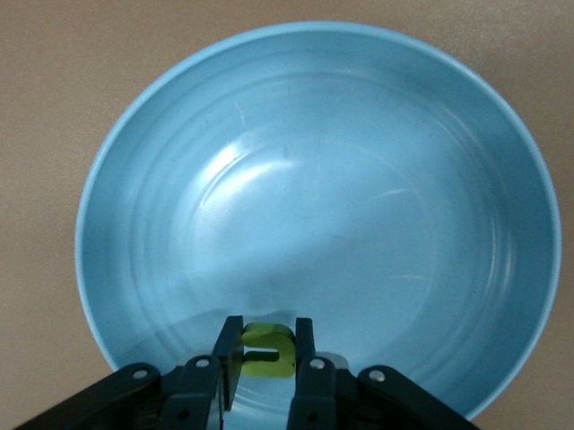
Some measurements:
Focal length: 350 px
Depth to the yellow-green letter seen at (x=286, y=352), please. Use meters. 0.15 m
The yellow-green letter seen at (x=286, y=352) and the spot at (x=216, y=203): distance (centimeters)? 7 cm
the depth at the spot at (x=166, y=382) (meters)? 0.11 m
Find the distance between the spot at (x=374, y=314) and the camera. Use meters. 0.17 m
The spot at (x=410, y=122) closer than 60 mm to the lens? Nope
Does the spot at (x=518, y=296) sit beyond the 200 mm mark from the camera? Nope
